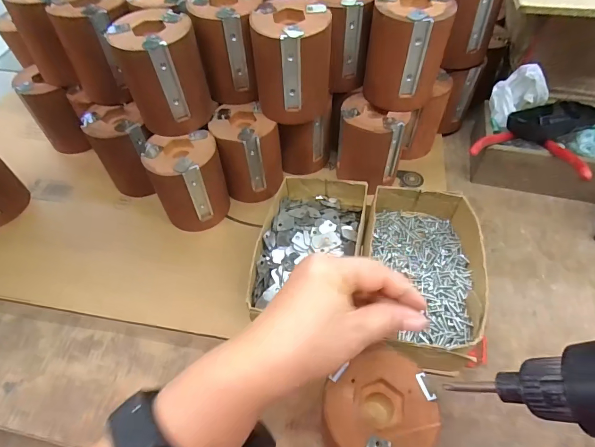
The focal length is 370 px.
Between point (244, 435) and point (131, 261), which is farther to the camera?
point (131, 261)

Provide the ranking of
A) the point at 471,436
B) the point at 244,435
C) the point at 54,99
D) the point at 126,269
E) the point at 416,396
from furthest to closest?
1. the point at 54,99
2. the point at 126,269
3. the point at 471,436
4. the point at 416,396
5. the point at 244,435

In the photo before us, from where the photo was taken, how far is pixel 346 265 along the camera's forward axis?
0.699ft

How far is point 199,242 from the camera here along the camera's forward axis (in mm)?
445

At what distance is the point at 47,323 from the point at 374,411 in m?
0.354

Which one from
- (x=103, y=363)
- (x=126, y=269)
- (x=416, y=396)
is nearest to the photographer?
(x=416, y=396)

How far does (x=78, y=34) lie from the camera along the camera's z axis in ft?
1.270

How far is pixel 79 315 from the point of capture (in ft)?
1.362

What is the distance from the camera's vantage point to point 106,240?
1.509ft

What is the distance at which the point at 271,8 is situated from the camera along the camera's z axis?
36.9cm

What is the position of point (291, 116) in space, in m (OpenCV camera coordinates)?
(-0.006, -0.118, 0.411)

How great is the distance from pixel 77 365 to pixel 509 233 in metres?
0.502

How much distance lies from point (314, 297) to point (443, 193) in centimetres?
26.0

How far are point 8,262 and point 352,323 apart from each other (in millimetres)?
442

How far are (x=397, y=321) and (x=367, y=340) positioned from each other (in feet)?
0.079

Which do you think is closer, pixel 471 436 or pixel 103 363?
pixel 471 436

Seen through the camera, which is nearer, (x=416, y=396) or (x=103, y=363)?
(x=416, y=396)

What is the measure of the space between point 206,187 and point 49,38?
0.251 metres

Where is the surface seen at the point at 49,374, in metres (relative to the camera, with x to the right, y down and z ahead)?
(-0.248, 0.151, 0.375)

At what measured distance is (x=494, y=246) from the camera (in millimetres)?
442

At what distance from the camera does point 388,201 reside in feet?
1.407

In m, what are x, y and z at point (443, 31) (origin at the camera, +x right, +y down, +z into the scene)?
(0.143, -0.188, 0.367)

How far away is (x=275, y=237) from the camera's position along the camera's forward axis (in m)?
0.404
